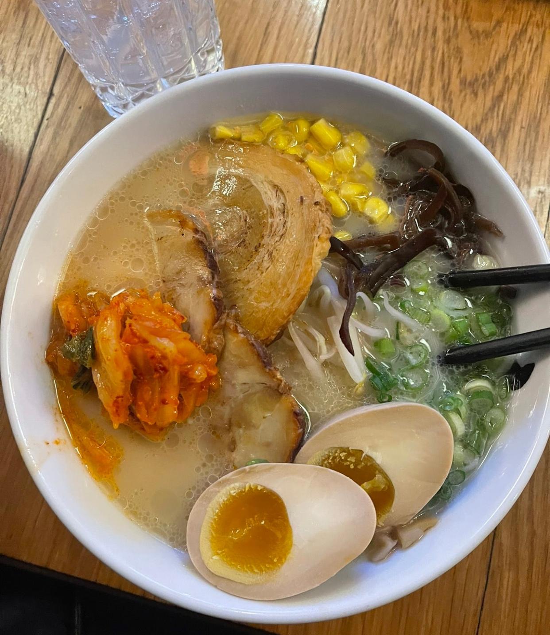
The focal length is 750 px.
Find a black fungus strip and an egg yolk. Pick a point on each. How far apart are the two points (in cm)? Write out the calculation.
Black fungus strip: at (348, 309), depth: about 24.2 cm
Egg yolk: at (252, 530), depth: about 22.4 cm
Gap across the image: about 7.2 cm
Depth gap = 24.2 - 22.4 = 1.8 cm
Distance = sqrt(gap across the image^2 + depth gap^2) = sqrt(7.2^2 + 1.8^2) = 7.4 cm
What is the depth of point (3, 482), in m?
0.248
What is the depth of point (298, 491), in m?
0.222
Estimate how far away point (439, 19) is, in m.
0.284
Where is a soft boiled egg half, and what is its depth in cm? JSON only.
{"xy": [278, 529], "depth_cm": 22.2}
